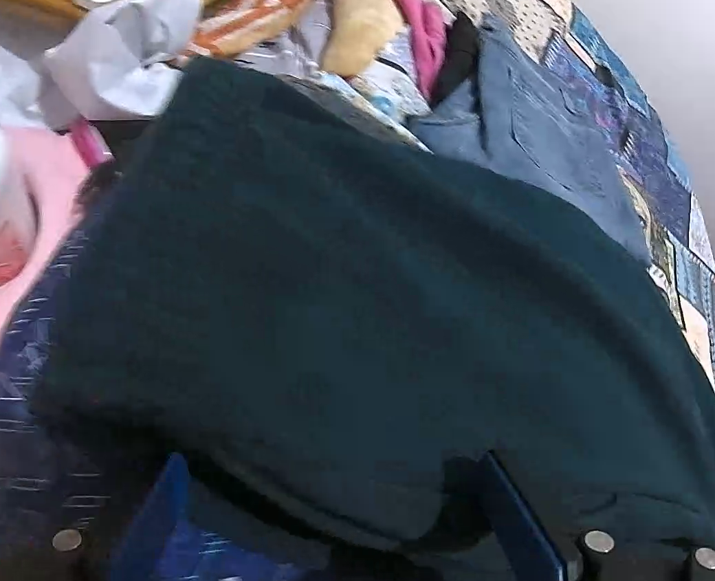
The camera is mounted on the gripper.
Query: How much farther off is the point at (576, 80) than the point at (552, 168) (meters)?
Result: 0.24 meters
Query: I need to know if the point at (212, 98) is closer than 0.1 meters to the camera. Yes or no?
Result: no
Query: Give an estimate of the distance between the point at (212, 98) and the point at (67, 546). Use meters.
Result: 0.17 meters
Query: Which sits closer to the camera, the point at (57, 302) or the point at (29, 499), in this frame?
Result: the point at (29, 499)
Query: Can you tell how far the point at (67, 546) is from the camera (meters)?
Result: 0.06 meters
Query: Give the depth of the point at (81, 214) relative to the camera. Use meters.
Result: 0.23 meters
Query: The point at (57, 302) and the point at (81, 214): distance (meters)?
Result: 0.13 meters
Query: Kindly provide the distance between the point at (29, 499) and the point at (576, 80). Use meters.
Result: 0.79 meters
